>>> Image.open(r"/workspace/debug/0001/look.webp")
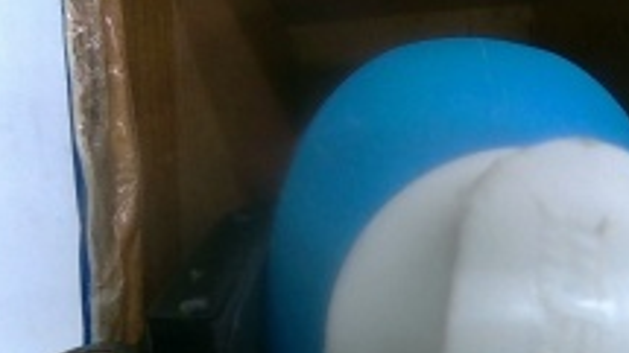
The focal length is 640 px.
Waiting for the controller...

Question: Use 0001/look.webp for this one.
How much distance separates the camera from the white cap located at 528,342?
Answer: 54 millimetres

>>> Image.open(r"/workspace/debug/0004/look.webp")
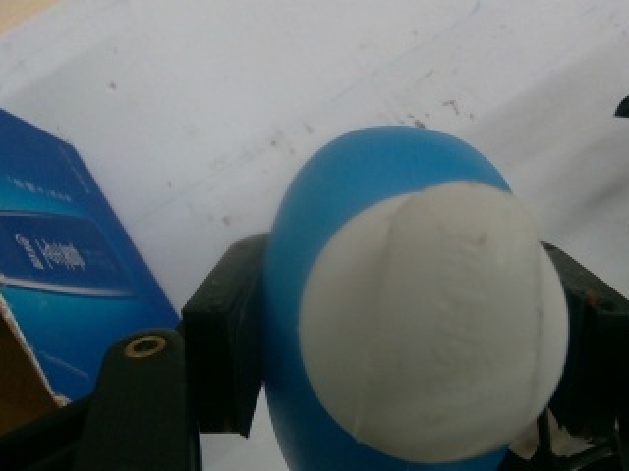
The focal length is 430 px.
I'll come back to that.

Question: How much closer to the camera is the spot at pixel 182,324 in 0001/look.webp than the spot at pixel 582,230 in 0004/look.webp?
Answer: 269 millimetres

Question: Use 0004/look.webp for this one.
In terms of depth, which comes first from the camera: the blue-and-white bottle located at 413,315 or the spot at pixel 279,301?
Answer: The blue-and-white bottle located at 413,315

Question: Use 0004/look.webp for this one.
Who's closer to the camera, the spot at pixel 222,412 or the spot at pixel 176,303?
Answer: The spot at pixel 222,412

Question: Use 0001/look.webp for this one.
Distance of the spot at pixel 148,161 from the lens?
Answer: 96 millimetres

